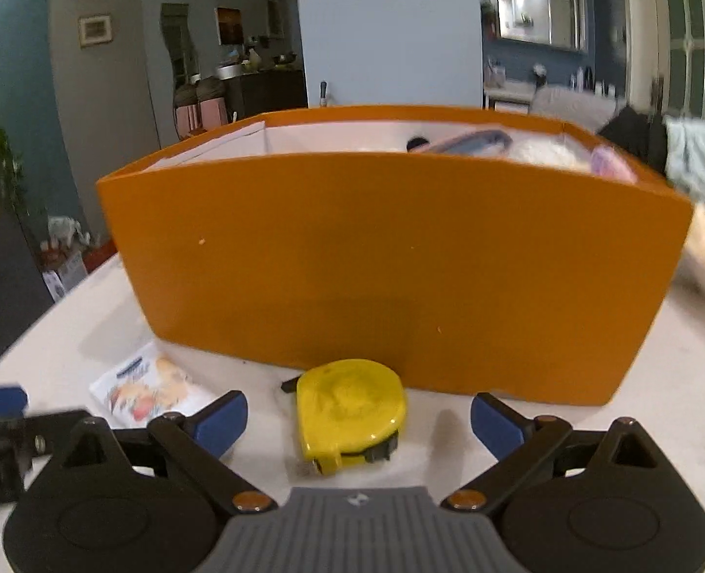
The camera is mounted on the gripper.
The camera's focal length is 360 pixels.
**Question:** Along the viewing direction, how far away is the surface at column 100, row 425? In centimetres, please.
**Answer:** Maybe 7.3 cm.

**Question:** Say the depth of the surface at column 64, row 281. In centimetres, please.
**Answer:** Roughly 126.0 cm.

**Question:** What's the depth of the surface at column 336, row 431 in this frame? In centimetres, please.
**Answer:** Its depth is about 14.2 cm.

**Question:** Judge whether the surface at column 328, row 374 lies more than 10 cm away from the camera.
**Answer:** yes

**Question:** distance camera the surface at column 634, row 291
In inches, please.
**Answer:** It's 4.5 in away.

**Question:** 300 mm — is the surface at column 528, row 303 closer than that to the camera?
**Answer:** yes

